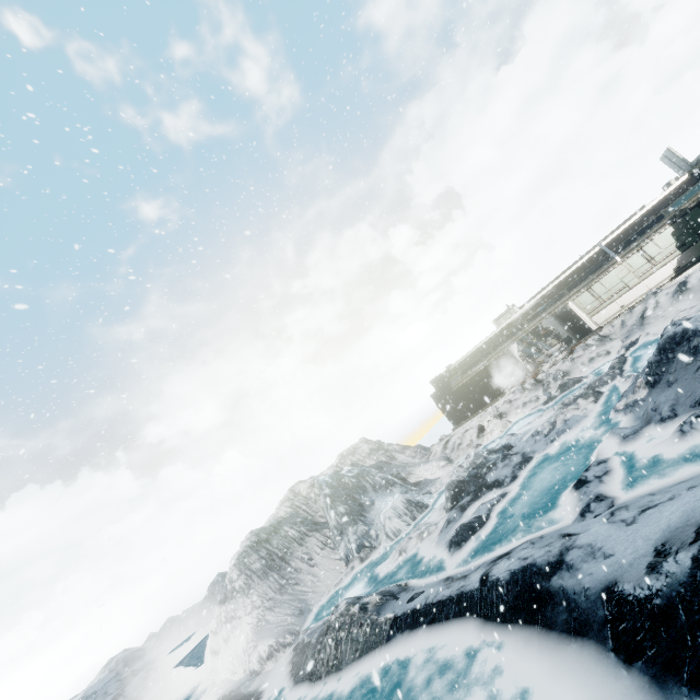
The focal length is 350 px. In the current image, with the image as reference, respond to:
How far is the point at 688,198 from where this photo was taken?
866 inches

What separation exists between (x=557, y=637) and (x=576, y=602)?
29.2 inches

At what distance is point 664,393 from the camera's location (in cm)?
1150

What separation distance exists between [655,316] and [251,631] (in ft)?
90.8

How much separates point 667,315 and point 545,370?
8691mm

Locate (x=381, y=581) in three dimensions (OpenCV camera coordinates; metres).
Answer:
(1.40, 10.42, 15.77)

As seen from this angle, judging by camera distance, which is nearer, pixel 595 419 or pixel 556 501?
pixel 556 501

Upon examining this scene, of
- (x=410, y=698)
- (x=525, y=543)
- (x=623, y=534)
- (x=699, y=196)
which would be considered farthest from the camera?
(x=699, y=196)

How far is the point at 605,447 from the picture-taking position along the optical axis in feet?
38.8

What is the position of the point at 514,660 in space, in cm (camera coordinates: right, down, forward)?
(331, 623, 704)

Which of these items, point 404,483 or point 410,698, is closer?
point 410,698

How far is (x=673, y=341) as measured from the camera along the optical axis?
12062 mm

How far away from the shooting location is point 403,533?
1917 cm

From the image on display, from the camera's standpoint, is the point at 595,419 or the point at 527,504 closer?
the point at 527,504

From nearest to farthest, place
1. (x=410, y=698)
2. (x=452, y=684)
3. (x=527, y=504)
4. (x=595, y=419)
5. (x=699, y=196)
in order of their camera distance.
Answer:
1. (x=452, y=684)
2. (x=410, y=698)
3. (x=527, y=504)
4. (x=595, y=419)
5. (x=699, y=196)

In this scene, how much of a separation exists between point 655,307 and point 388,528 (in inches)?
787

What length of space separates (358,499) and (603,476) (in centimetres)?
1751

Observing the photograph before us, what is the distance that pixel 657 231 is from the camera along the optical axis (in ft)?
74.6

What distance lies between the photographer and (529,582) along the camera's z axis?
800 cm

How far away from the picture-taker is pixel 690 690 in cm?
444

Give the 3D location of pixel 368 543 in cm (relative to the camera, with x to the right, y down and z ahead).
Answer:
(106, 1138, 2064)

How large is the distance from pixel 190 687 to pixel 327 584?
11749 millimetres

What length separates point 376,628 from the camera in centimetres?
1129
